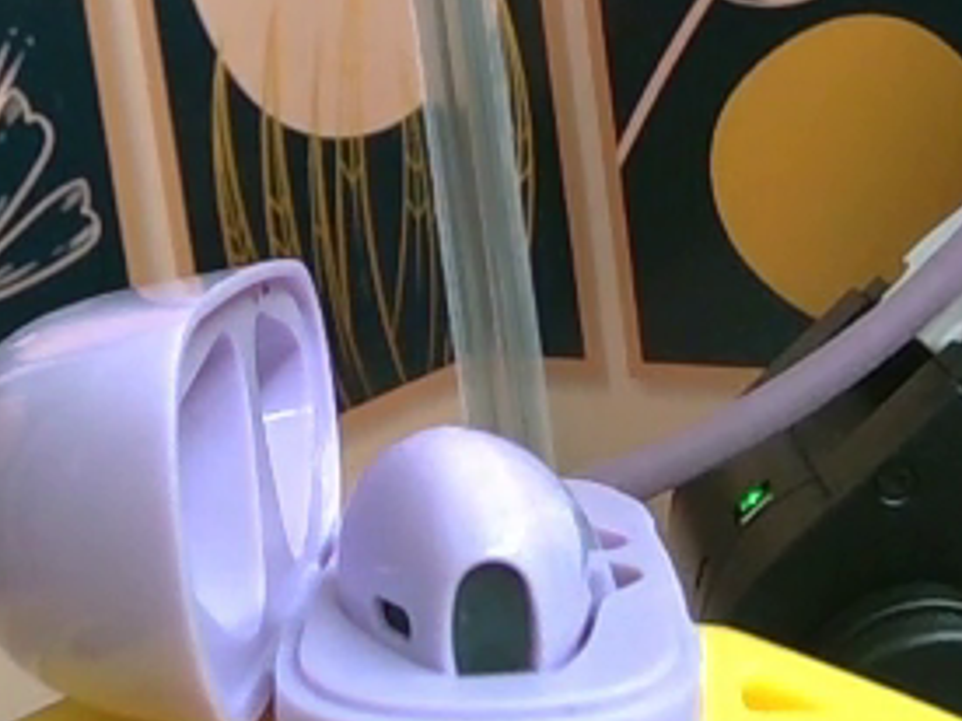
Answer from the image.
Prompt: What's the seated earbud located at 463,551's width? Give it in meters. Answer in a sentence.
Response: I'd put it at 0.013 metres.

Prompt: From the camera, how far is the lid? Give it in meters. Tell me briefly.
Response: Close to 0.066 metres.

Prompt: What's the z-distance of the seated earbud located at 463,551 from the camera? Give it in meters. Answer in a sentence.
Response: I'd say 0.065 metres.

